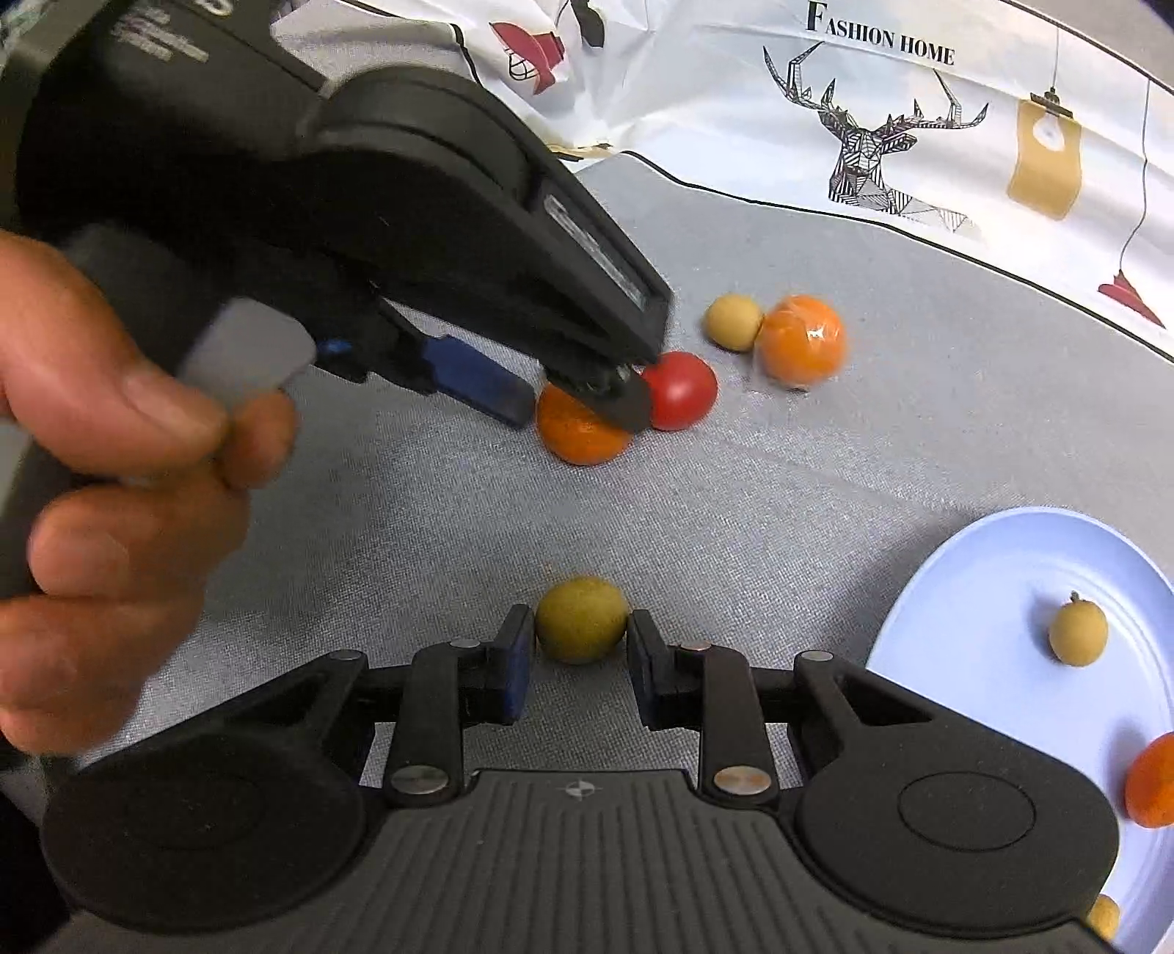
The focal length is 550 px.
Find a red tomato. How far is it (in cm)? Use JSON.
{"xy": [682, 385], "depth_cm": 20.4}
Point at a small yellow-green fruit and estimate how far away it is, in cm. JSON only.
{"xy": [580, 617], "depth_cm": 13.8}
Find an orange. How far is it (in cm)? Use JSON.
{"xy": [572, 432], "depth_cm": 19.4}
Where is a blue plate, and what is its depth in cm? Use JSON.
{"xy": [963, 637], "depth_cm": 15.3}
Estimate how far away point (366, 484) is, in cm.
21.1
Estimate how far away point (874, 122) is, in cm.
31.3
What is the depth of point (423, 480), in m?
0.21
